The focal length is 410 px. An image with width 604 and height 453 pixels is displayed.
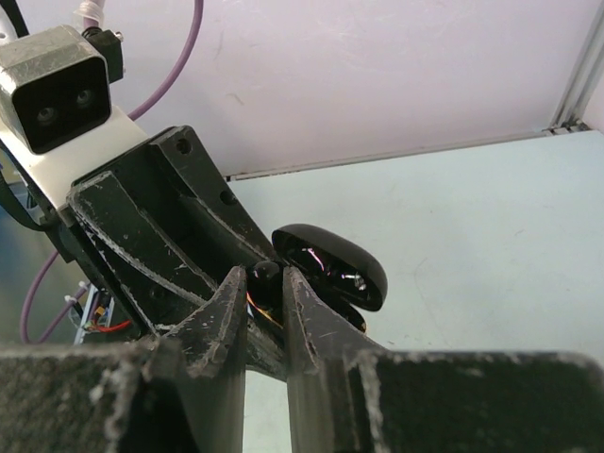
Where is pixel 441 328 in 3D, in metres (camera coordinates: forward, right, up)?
(0.508, 0.168, -0.124)

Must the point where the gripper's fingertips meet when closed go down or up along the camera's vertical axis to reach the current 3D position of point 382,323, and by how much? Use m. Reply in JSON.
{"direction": "down", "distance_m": 0.103}

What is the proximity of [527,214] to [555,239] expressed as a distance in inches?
2.11

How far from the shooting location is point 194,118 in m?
0.722

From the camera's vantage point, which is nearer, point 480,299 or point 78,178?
point 78,178

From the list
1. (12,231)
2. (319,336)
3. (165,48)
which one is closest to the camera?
(319,336)

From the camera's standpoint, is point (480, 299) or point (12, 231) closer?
point (480, 299)

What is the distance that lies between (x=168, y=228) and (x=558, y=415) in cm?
18.7

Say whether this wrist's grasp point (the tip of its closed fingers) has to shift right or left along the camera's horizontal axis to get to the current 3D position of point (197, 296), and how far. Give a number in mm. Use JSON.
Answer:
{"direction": "left", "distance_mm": 30}

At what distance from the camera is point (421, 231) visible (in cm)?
61.9

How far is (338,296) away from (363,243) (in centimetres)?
46.3

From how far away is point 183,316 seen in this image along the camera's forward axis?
0.193 m

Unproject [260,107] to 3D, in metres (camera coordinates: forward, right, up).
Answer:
(0.723, -0.074, 0.213)

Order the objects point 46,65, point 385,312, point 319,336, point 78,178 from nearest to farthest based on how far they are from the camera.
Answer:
point 319,336 < point 46,65 < point 78,178 < point 385,312

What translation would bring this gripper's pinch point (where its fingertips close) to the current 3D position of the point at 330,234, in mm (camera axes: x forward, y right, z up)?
(13, 25, 15)

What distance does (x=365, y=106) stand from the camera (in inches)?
29.51

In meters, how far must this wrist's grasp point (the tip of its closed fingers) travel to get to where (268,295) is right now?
0.016

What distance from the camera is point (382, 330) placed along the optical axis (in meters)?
0.511

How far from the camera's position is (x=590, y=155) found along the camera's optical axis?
70.9 centimetres

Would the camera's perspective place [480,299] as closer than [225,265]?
No

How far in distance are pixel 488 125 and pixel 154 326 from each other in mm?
795

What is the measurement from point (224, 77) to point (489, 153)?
476 mm

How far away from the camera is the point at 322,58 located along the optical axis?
0.677m

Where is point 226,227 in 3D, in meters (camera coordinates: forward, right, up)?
(0.187, -0.036, -0.001)

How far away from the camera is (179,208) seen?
201 millimetres

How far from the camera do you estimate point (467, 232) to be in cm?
61.3

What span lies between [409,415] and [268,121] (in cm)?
74.7
